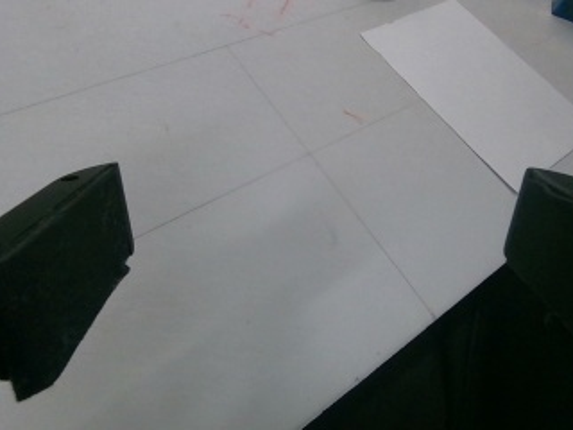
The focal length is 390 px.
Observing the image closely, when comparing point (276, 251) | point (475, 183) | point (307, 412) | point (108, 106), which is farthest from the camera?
point (475, 183)

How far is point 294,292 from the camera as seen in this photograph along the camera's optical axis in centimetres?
18.0

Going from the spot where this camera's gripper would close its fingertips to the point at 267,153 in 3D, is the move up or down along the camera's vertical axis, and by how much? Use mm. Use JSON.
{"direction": "up", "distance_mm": 29}

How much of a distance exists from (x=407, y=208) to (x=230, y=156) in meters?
0.100

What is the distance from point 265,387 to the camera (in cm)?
16.0

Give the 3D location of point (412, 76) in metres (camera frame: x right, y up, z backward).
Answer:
(0.085, 0.094, -0.261)

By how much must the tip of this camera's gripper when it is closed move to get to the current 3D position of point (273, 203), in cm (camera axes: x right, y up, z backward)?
(-1.3, 0.1, -9.2)

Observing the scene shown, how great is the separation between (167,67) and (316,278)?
5.90 inches

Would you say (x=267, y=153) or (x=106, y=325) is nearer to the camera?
(x=106, y=325)

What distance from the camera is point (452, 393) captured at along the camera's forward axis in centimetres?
18.0

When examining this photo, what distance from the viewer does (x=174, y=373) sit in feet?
0.514

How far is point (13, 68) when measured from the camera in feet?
0.683

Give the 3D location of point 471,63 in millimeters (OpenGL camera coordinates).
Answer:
(134, 110, -278)

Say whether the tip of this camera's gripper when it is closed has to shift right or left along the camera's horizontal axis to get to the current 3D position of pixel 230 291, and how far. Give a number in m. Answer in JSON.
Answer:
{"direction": "left", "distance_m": 0.032}

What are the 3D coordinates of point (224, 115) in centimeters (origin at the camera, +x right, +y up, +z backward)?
(-3.5, 5.6, -21.9)

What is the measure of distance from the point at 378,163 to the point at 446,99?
0.079 metres

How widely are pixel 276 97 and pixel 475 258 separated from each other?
0.473ft

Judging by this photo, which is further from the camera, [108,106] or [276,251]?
[108,106]

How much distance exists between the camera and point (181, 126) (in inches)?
8.29

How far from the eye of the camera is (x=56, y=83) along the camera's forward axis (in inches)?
8.22

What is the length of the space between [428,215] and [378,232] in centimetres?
3.3

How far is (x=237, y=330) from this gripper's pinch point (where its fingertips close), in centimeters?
8.6

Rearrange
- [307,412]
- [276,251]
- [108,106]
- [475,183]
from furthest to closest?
1. [475,183]
2. [108,106]
3. [276,251]
4. [307,412]

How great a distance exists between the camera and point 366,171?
0.219m

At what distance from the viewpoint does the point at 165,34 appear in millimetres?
239

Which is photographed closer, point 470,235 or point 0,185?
point 0,185

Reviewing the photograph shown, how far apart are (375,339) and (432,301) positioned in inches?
1.45
